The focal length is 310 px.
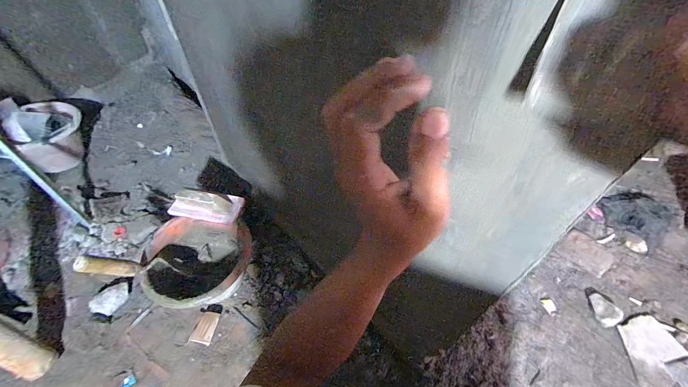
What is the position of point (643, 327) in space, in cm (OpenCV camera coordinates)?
(76.2, 34.1, 78.2)

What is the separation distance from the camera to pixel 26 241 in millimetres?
893

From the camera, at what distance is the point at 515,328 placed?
0.78 meters

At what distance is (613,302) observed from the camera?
82.4 cm

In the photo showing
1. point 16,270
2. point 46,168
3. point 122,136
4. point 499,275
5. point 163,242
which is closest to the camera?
point 499,275

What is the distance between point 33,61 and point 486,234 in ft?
4.16

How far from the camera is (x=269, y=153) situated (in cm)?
85.1

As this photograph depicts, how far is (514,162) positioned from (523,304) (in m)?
0.75

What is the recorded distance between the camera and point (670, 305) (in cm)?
82.5

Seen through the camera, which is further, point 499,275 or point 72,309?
point 72,309

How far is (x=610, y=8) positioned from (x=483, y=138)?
0.364 feet

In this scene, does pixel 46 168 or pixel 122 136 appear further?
pixel 122 136

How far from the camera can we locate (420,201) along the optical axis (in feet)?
0.66

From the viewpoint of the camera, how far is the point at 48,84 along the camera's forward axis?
3.372 feet

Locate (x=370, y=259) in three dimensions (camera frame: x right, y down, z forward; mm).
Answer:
(77, 189, 876)

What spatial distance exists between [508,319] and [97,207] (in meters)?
1.24

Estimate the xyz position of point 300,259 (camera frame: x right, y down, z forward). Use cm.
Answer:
(-12.3, 18.7, 86.9)

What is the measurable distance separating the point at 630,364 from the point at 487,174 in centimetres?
83.6

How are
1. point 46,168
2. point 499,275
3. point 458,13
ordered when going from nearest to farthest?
point 458,13 → point 499,275 → point 46,168

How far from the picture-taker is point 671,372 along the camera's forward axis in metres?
0.71

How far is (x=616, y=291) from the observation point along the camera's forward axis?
2.797 ft

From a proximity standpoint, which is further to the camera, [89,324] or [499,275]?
[89,324]
